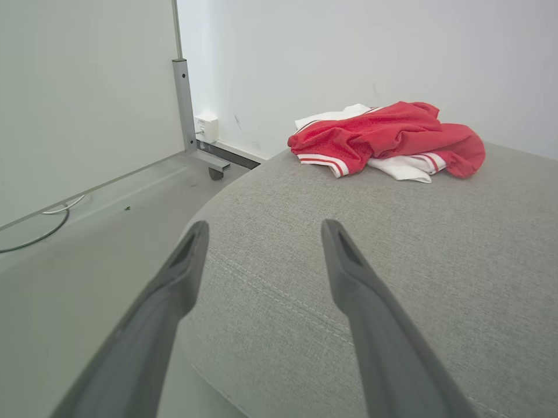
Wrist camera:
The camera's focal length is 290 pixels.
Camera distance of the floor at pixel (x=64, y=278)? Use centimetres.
~58.0cm.

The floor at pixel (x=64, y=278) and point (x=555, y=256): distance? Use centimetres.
~80.4cm.

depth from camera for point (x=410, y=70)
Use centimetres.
~67.5cm.

